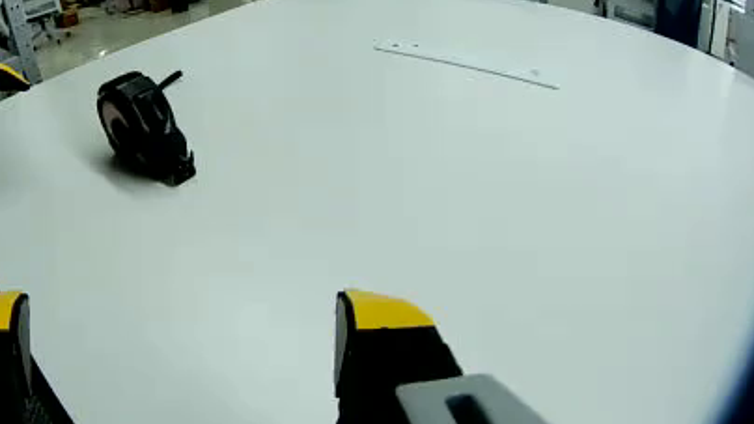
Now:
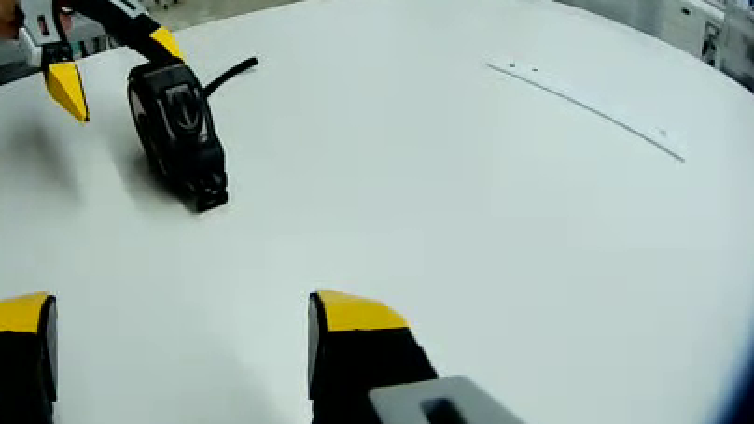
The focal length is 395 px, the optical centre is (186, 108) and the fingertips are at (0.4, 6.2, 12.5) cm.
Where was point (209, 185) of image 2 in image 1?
[180, 163]
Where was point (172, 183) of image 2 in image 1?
[149, 169]
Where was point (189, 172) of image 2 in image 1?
[163, 157]
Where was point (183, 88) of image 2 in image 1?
[151, 92]
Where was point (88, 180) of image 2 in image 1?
[73, 181]
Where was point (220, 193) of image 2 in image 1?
[190, 168]
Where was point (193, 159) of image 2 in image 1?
[165, 146]
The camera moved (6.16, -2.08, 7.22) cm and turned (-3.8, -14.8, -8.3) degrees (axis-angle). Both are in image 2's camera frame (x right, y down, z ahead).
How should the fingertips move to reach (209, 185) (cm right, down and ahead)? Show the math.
Match in image 1: (180, 163)
Lens distortion: small
Without the rotation = (180, 163) rotated by (3.8, 14.8, 8.3) degrees = (277, 144)
Parallax in x = 277 − 209 = 68 px
Pixels from centre = 277 − 186 = 91 px
Depth = (focal length × move right − pixels from centre × move ahead) / parallax = (395 × 6.16 − 91 × 7.22) / 68 = (2433.2 − 657.02) / 68 = 1776.18 / 68 = 26.1 cm
Right of the camera = (x − centre x) × depth / focal length = (209 − 186) × 26.1 / 395 = 1.5 cm
Down from the camera = (y − centre y) × depth / focal length = (185 − 108) × 26.1 / 395 = 5.1 cm
Offset = (right, down, depth) − fingertips = (1.5, 5.1, 26.1) − (0.4, 6.2, 12.5) = (1.1, -1.1, 13.6) cm
If I closed now, would that point be between the fingertips? no
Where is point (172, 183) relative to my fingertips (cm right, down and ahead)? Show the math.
Match in image 1: (149, 169)
Lens distortion: small
Without the rotation = (149, 169) rotated by (3.8, 14.8, 8.3) degrees = (245, 144)
Parallax in x = 245 − 172 = 73 px
Pixels from centre = 245 − 186 = 59 px
Depth = (focal length × move right − pixels from centre × move ahead) / parallax = (395 × 6.16 − 59 × 7.22) / 73 = (2433.2 − 425.98) / 73 = 2007.22 / 73 = 27.5 cm
Right of the camera = (x − centre x) × depth / focal length = (172 − 186) × 27.5 / 395 = -1.0 cm
Down from the camera = (y − centre y) × depth / focal length = (183 − 108) × 27.5 / 395 = 5.2 cm
Offset = (right, down, depth) − fingertips = (-1.0, 5.2, 27.5) − (0.4, 6.2, 12.5) = (-1.4, -1.0, 15.0) cm
If I closed now, would that point be between the fingertips? no
